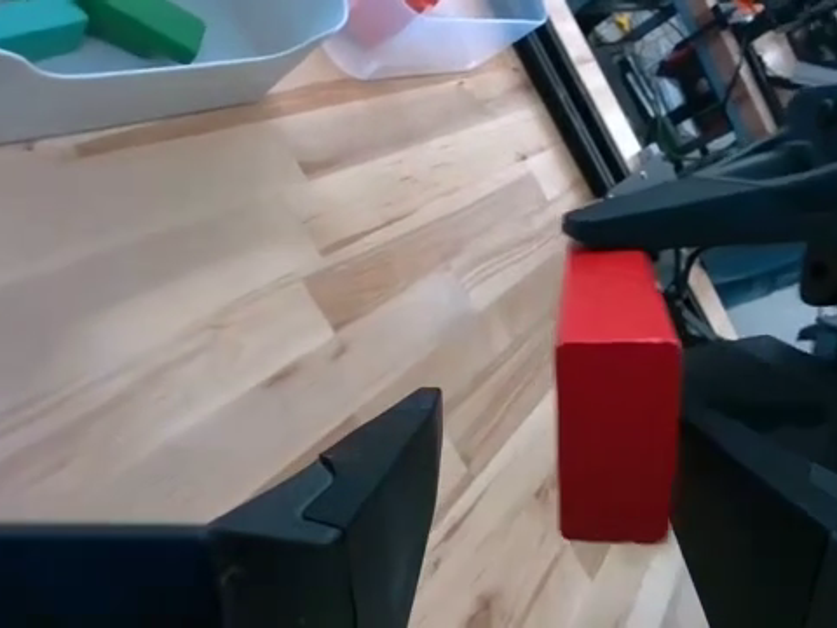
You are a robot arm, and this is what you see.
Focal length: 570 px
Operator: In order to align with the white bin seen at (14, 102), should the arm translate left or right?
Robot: From what I can see, left.
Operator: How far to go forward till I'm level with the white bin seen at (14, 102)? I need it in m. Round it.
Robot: 0.14 metres ahead.
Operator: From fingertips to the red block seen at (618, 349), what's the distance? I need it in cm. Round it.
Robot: My estimate: 3 centimetres.
